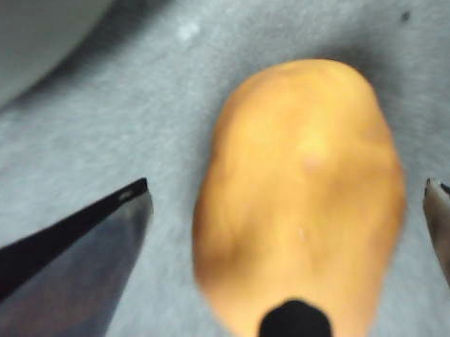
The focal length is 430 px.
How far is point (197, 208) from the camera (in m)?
0.120
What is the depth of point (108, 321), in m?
0.107
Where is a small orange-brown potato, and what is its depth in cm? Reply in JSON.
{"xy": [298, 215], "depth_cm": 10.4}
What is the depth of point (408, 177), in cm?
16.7
